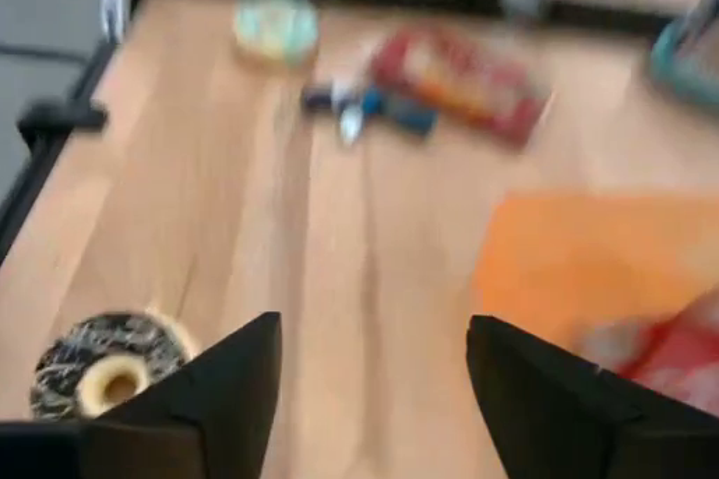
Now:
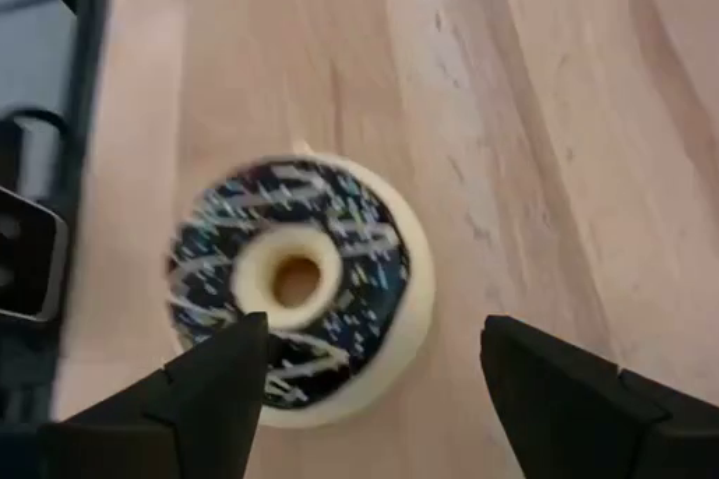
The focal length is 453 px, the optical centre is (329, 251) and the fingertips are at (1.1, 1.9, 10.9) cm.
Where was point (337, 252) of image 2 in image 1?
[148, 378]
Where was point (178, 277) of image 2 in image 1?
[44, 373]
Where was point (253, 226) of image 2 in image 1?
[103, 352]
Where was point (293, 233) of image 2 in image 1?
[127, 361]
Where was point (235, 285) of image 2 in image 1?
[81, 385]
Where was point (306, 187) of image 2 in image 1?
[144, 336]
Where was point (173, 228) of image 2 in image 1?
[49, 335]
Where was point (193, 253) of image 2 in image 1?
[58, 360]
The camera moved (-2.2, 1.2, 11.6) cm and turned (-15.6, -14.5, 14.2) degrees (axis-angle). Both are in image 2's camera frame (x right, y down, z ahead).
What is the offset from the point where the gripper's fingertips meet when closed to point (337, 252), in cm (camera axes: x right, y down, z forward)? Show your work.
Match in image 1: (148, 378)
Lens distortion: too large to triangulate
Depth by eye ≈ 12.6 cm
Right of the camera = (x - centre x) * depth / focal length = (337 - 329) * 12.6 / 453 = 0.2 cm
Down from the camera = (y - centre y) * depth / focal length = (252 - 251) * 12.6 / 453 = 0.0 cm
Offset = (right, down, depth) - fingertips = (0.2, 0.0, 12.6) - (1.1, 1.9, 10.9) = (-0.9, -1.9, 1.7) cm
Between the fingers? no
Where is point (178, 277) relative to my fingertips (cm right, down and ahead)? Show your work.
Match in image 1: (44, 373)
Lens distortion: small, but the shift is too small to rely on once the turn is undone
Depth by eye ≈ 13.2 cm
Right of the camera = (x - centre x) * depth / focal length = (178 - 329) * 13.2 / 453 = -4.4 cm
Down from the camera = (y - centre y) * depth / focal length = (277 - 251) * 13.2 / 453 = 0.8 cm
Offset = (right, down, depth) - fingertips = (-4.4, 0.8, 13.2) - (1.1, 1.9, 10.9) = (-5.5, -1.1, 2.3) cm
Between the fingers? no
